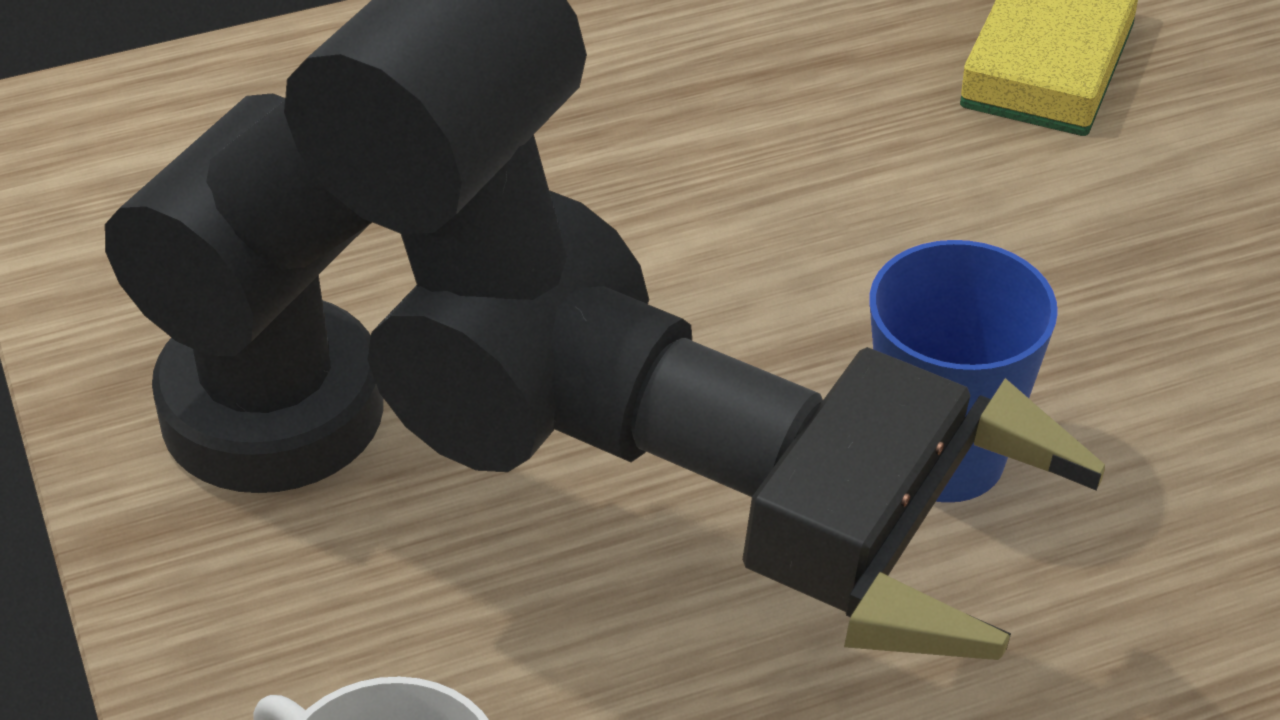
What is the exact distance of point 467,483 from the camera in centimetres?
109.3

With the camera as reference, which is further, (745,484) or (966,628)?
(745,484)

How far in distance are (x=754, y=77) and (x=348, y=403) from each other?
0.355m

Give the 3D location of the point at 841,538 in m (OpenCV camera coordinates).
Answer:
(0.076, 0.067, 0.862)

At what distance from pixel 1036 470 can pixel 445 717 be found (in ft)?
1.118

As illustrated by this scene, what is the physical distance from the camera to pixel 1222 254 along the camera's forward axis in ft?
3.947

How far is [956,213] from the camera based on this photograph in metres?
1.227

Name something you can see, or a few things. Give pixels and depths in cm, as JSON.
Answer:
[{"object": "cup", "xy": [967, 327], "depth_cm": 108.6}]

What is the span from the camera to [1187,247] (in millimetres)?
1207

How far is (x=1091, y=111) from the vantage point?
1259mm

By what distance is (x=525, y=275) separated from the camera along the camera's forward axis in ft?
3.014

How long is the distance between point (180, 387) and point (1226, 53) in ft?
2.074

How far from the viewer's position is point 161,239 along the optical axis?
3.260 feet

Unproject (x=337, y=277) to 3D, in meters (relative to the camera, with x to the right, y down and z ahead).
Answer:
(-0.157, -0.043, 1.194)

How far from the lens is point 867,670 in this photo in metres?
1.014

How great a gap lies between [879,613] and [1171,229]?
0.446m

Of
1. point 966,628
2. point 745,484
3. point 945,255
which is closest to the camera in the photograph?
point 966,628

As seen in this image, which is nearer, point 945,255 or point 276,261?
point 276,261
